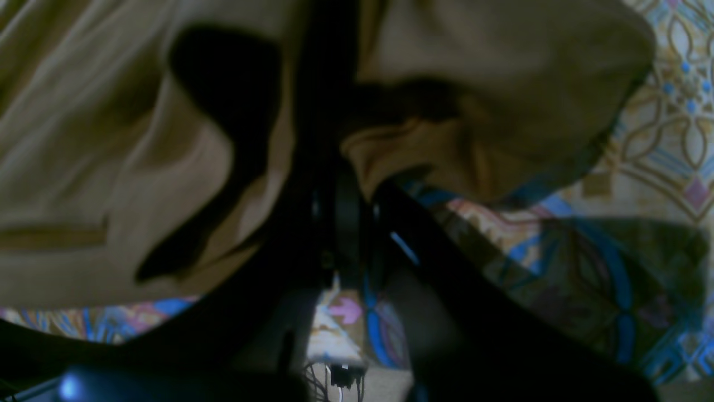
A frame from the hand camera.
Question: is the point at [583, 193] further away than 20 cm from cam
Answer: No.

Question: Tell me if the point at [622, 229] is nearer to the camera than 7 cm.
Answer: No.

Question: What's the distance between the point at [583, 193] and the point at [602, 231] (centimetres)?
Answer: Approx. 1.3 cm.

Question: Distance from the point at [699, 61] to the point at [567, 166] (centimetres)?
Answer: Approx. 4.6 cm.

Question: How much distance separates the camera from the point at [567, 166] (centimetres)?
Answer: Approx. 9.1 cm.

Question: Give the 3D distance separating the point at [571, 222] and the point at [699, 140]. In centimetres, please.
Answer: Approx. 4.0 cm.

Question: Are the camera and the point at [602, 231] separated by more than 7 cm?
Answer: Yes.

